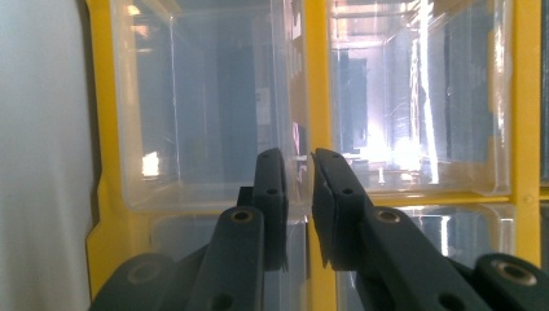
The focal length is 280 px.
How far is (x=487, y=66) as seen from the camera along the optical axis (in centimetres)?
13.8

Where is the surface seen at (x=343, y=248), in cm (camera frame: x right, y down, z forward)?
(1.8, 2.5, 7.5)

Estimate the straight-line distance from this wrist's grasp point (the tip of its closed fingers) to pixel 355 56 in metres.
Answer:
0.098

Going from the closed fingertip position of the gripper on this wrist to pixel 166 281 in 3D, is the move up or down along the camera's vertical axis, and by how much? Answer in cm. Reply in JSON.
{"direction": "down", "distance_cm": 1.8}

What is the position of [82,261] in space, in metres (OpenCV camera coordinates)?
(-0.089, 0.049, 0.130)

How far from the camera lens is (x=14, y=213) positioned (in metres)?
0.100

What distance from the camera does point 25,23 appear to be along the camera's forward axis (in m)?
0.107

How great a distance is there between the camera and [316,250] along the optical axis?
0.125 metres

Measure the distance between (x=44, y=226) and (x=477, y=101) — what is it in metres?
0.199

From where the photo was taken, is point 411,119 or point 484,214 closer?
point 484,214

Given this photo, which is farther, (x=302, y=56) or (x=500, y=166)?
(x=500, y=166)

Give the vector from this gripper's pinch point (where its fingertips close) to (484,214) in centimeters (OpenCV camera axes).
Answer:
(8.4, 2.0, 1.0)

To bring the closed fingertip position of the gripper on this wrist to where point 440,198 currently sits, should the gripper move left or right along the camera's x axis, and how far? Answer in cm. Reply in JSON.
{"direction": "right", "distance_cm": 6.3}

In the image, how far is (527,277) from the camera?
0.054 metres

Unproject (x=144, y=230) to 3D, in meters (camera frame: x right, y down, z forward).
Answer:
(-0.056, 0.032, 0.120)

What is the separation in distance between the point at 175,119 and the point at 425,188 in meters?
0.123

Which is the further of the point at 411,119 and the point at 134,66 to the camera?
the point at 411,119

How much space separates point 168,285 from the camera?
0.054m

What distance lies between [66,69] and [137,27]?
0.037 metres

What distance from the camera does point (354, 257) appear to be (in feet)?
0.246

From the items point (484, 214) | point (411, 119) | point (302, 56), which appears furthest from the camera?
point (411, 119)

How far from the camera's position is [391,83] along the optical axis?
16.6cm

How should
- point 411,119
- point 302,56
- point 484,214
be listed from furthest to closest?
point 411,119 → point 484,214 → point 302,56

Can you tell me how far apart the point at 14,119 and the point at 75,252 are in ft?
0.203

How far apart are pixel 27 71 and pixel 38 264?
74mm

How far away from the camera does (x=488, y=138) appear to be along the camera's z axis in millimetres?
138

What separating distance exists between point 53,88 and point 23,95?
1.4 cm
